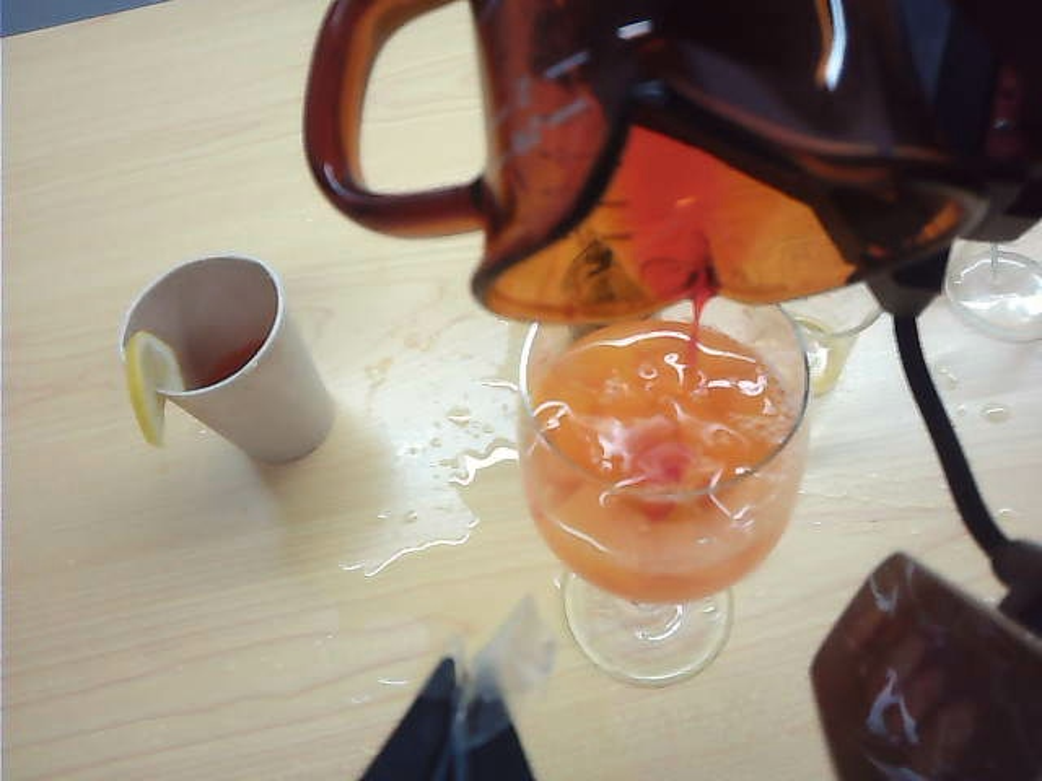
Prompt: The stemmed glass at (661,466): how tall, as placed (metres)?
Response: I'd say 0.177 m.

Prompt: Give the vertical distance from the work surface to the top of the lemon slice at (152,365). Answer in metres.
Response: It reaches 0.117 m.

